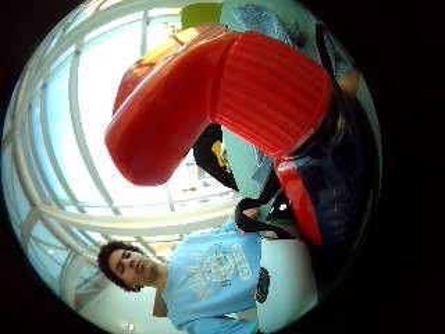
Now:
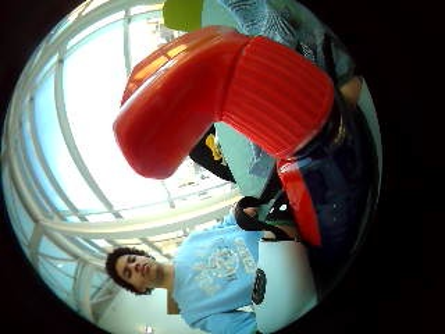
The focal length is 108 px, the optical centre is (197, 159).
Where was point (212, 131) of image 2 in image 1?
[217, 138]
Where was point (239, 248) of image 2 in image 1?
[236, 254]
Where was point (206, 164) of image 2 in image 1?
[210, 170]
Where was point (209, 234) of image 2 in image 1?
[207, 238]
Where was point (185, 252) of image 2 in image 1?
[181, 254]
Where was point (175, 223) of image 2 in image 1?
[174, 226]
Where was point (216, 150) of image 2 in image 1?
[221, 157]
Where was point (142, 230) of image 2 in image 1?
[139, 229]
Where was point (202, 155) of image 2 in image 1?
[207, 160]
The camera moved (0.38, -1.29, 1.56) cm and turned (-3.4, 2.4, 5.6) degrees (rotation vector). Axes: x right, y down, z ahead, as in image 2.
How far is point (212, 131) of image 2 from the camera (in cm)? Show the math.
In image 1: (217, 138)
Lens distortion: small
Corrected for the turn = (217, 138) rotated by (3.4, -2.4, -5.6) degrees = (210, 130)
Disparity in x = 210 - 212 = -2 px, too small to triangulate
Depth by eye ≈ 78.2 cm
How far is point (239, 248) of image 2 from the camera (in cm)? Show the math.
In image 1: (236, 254)
Lens distortion: too large to triangulate
Depth by eye ≈ 31.7 cm
